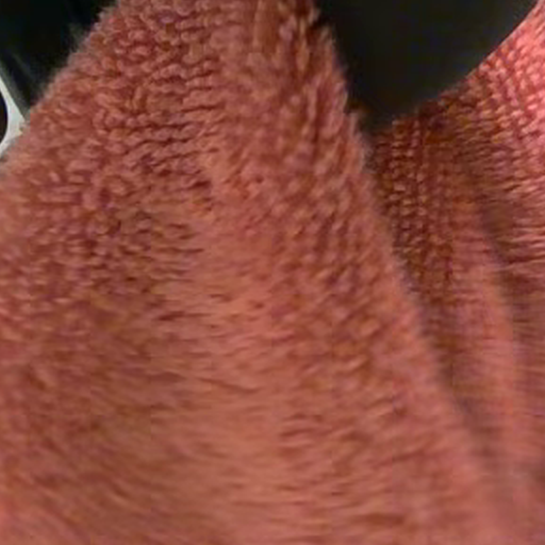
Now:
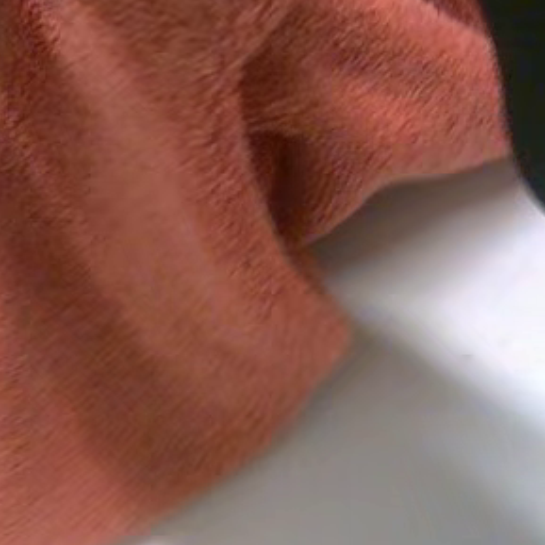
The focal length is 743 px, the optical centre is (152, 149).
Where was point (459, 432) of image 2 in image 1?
out of view
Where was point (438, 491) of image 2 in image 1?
out of view
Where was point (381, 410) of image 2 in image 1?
out of view
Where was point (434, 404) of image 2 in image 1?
out of view
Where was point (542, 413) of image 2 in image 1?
out of view
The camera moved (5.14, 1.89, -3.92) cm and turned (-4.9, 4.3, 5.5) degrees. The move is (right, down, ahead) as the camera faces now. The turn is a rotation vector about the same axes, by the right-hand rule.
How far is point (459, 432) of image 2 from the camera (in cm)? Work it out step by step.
Same point in image 1: out of view, so can't triangulate
Depth by eye ≈ 18.2 cm
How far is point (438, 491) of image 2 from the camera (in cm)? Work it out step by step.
Same point in image 1: out of view, so can't triangulate
Depth by eye ≈ 17.4 cm
